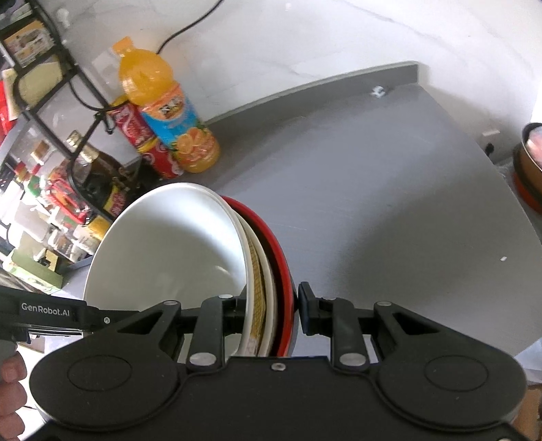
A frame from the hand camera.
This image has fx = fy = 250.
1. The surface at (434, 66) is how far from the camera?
391 mm
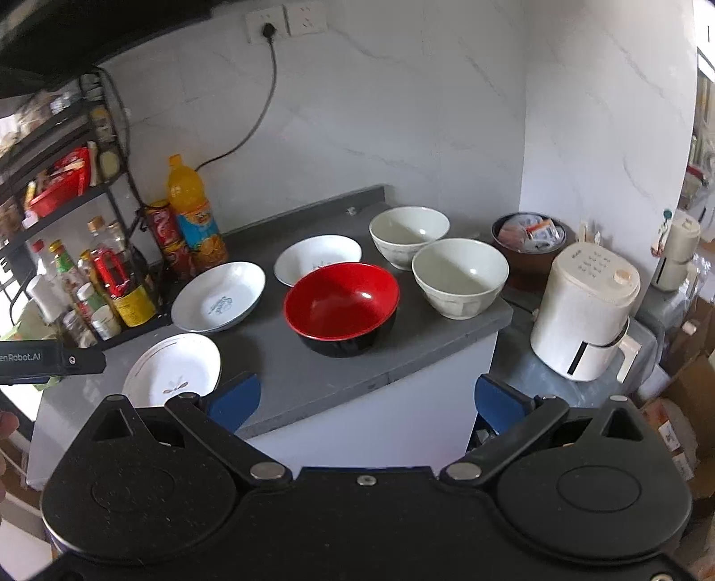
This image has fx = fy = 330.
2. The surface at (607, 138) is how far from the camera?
668 mm
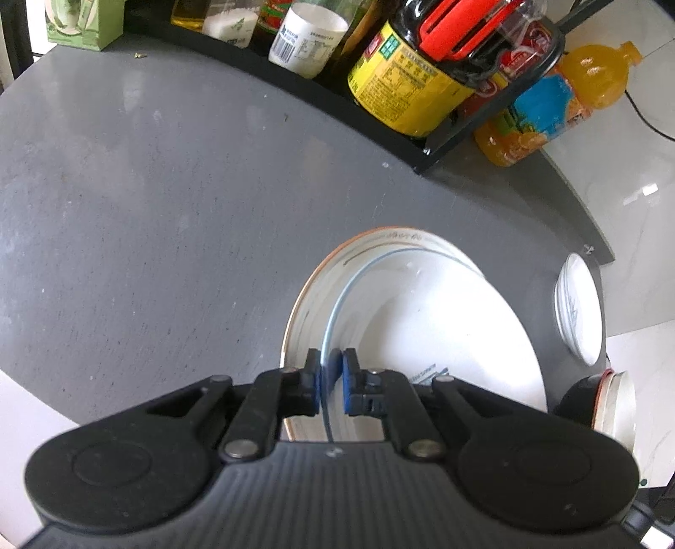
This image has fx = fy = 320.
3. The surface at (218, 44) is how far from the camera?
207 mm
